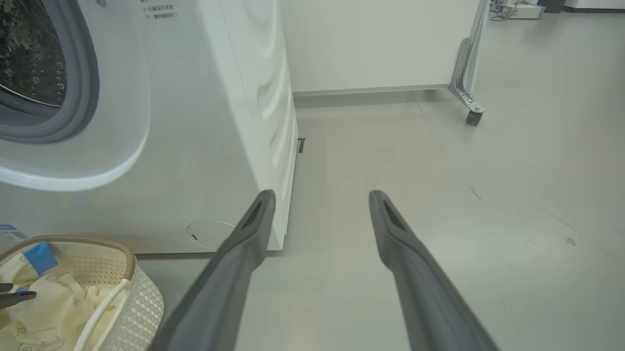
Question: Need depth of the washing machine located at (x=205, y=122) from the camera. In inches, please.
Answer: Approximately 11.1 inches.

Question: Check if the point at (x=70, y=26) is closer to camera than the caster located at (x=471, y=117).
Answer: yep

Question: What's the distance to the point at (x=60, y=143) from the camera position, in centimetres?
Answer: It's roughly 32.3 centimetres from the lens.

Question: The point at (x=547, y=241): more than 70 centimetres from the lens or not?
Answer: nope

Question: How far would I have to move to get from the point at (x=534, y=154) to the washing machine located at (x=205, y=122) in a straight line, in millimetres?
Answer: About 874 millimetres apart.

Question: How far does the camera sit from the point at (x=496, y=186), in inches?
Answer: Roughly 23.8 inches.

